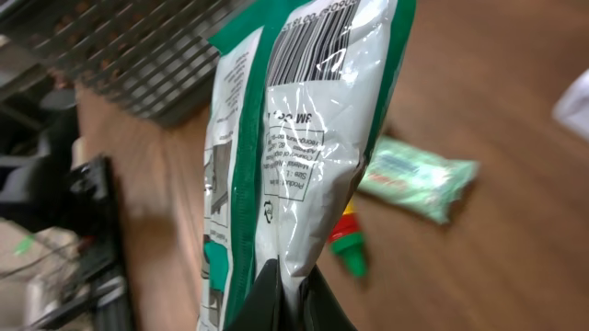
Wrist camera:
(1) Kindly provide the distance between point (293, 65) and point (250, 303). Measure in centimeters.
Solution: 7.4 centimeters or so.
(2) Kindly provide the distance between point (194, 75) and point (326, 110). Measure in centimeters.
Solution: 49.9 centimeters or so.
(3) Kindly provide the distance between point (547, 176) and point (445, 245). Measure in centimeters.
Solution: 13.5 centimeters or so.
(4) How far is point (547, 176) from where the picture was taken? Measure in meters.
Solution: Estimated at 0.323 meters.
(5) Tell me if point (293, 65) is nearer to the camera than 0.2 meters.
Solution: Yes.
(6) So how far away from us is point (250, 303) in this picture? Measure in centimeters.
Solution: It's 6.5 centimeters away.
